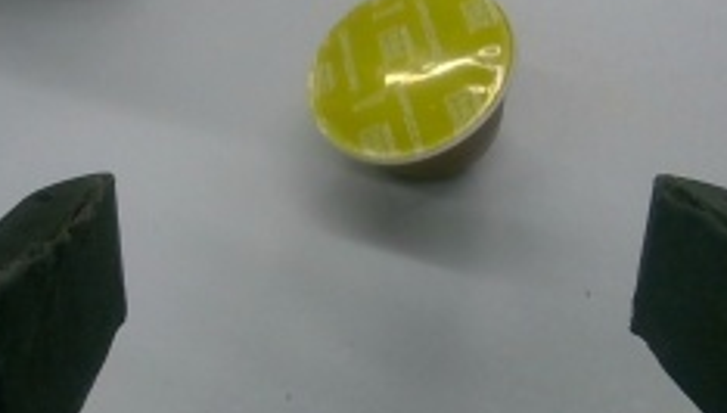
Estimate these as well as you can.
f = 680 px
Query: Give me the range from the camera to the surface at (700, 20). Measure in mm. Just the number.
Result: 236
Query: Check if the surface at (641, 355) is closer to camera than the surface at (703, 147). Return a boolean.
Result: true
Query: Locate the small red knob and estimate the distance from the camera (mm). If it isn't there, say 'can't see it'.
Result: can't see it
